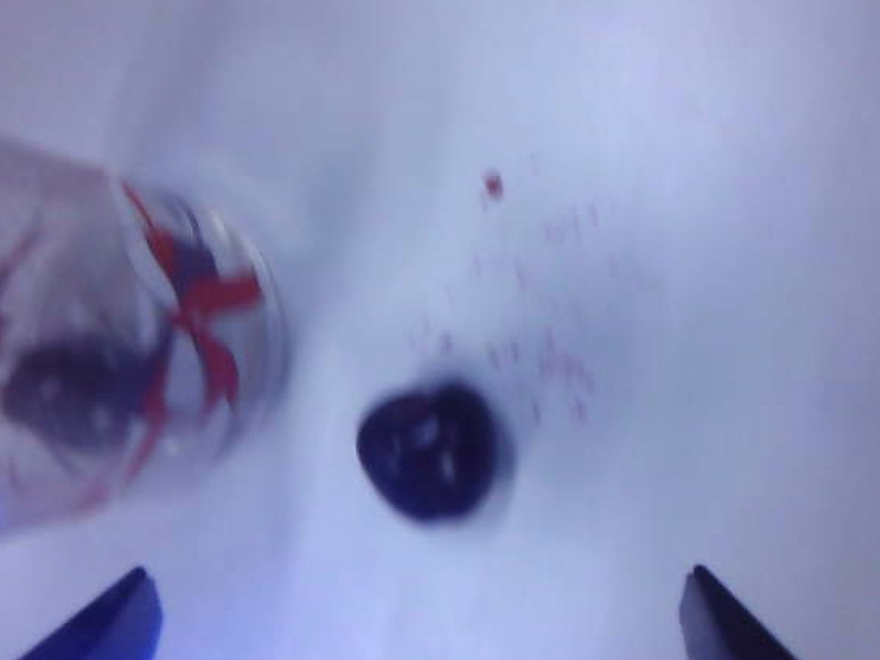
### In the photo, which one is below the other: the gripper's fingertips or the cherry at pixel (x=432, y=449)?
The gripper's fingertips

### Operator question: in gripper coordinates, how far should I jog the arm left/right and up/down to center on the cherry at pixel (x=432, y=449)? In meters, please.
0.003 m to the left and 0.021 m down

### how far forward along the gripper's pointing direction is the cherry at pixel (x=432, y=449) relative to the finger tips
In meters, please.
Roughly 0.044 m

